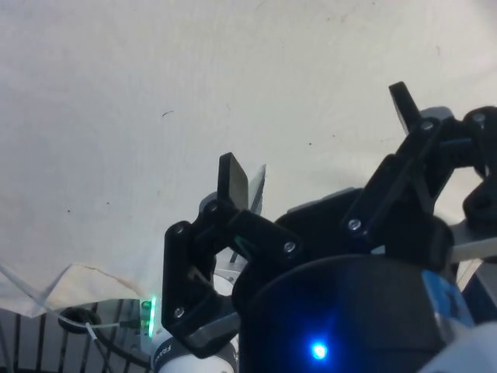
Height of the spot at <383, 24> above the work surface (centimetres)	0.0
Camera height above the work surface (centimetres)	56.1
